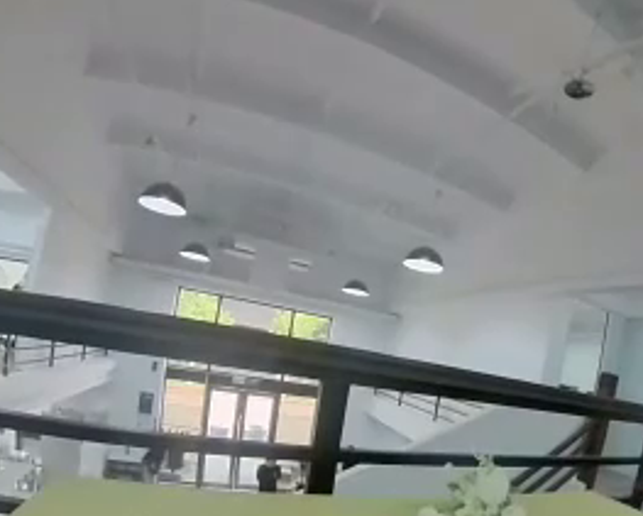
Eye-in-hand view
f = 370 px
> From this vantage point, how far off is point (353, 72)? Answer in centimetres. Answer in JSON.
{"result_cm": 374}
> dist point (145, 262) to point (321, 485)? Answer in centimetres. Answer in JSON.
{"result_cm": 643}
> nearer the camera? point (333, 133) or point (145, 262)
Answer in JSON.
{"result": "point (333, 133)"}
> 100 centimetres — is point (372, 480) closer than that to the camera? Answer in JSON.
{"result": false}
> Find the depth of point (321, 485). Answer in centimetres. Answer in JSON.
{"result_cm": 69}
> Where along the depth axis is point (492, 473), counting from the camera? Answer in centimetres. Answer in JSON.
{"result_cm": 45}
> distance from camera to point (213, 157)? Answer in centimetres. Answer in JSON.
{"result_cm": 509}
